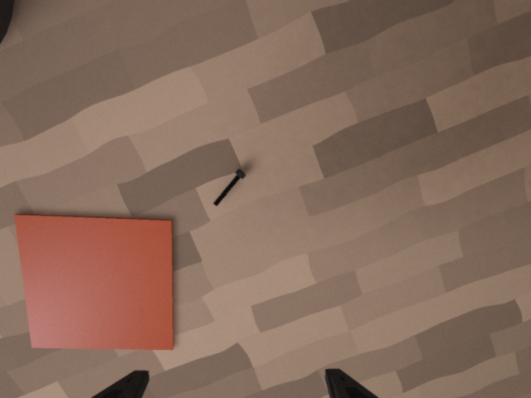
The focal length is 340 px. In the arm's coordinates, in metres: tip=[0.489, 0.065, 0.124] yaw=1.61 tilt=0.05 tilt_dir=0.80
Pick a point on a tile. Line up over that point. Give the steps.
Tile: at (97, 281)
Where the gripper would land: (240, 293)
Offset right in the image: about -0.083 m
Offset up in the image: about 0.011 m
Image right, in the arm's axes = (cos(yaw), sin(yaw)) = (cos(1.61), sin(1.61)) = (-0.039, 0.999)
Image up, in the arm's axes = (-sin(yaw), cos(yaw)) = (-0.999, -0.039)
Move = offset right * image right + offset up * image up = -0.083 * (-0.039, 0.999) + 0.011 * (-0.999, -0.039) = (-0.008, -0.083) m
Target = tip + move = (0.489, 0.065) + (-0.008, -0.083) = (0.481, -0.018) m
Length of the move = sqrt((-0.008)^2 + (-0.083)^2) = 0.083 m
Already lined up (within 0.02 m)? 0.083 >= 0.02, so no
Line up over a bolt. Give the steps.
Bolt: at (230, 186)
Where the gripper would land: (240, 293)
Offset right in the image: about -0.004 m
Offset up in the image: about 0.066 m
Image right, in the arm's axes = (cos(yaw), sin(yaw)) = (cos(1.61), sin(1.61)) = (-0.039, 0.999)
Image up, in the arm's axes = (-sin(yaw), cos(yaw)) = (-0.999, -0.039)
Move = offset right * image right + offset up * image up = -0.004 * (-0.039, 0.999) + 0.066 * (-0.999, -0.039) = (-0.066, -0.007) m
Target = tip + move = (0.489, 0.065) + (-0.066, -0.007) = (0.423, 0.058) m
Length of the move = sqrt((-0.066)^2 + (-0.007)^2) = 0.066 m
Already lined up (within 0.02 m)? 0.066 >= 0.02, so no
